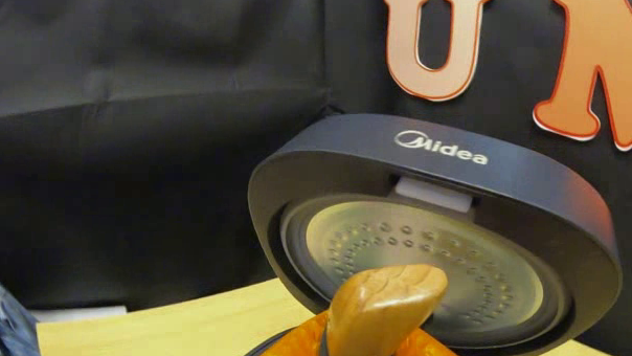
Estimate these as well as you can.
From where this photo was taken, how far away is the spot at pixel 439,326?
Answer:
215 millimeters
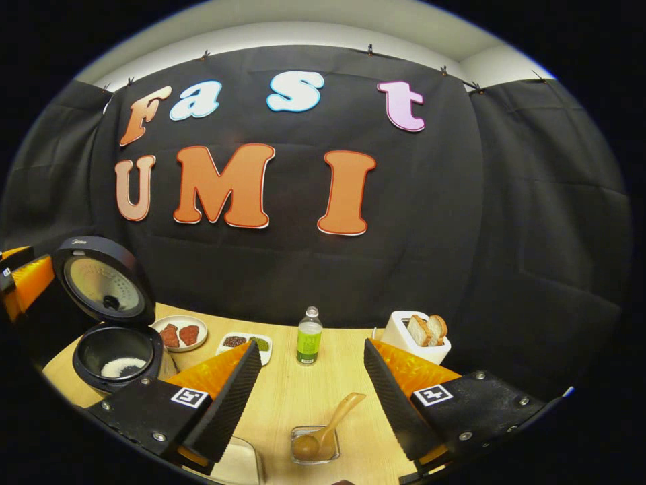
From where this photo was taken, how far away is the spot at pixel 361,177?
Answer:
646 millimeters
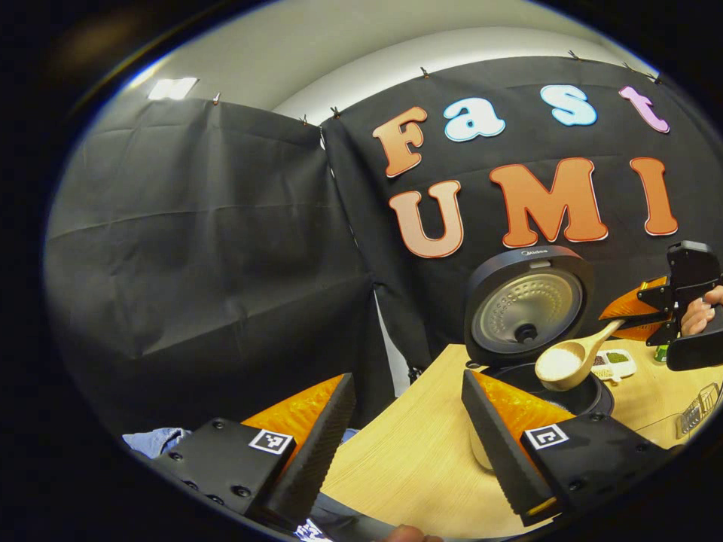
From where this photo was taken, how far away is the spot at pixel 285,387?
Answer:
690 millimeters
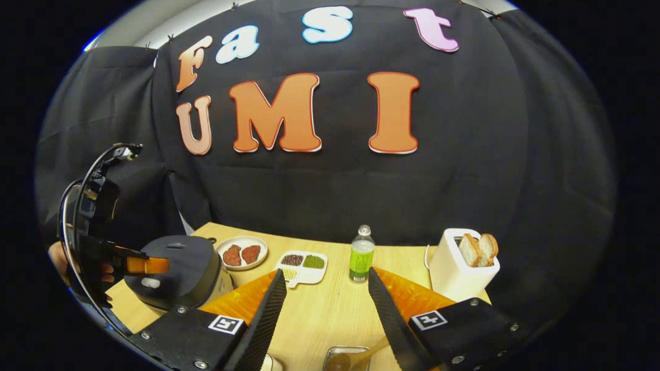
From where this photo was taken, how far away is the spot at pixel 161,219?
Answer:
779 millimeters
